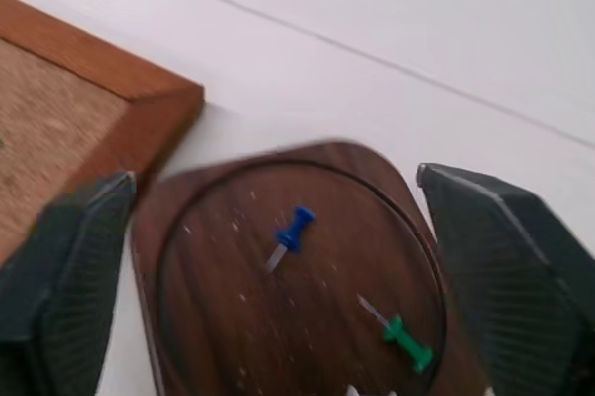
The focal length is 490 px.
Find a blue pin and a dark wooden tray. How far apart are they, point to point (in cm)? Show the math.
Blue pin: at (288, 238), depth ≈ 14.9 cm
Dark wooden tray: at (249, 342), depth ≈ 13.4 cm
Gap in the image plane ≈ 2.8 cm
Depth gap = 14.9 - 13.4 = 1.5 cm
Total distance = √(gap in the image plane² + depth gap²) = √(2.8² + 1.5²) = 3.2 cm
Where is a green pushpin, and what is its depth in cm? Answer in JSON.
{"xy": [421, 355], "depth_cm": 13.4}
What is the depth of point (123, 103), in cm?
17.2
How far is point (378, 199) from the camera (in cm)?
15.8
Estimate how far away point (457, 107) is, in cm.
19.9
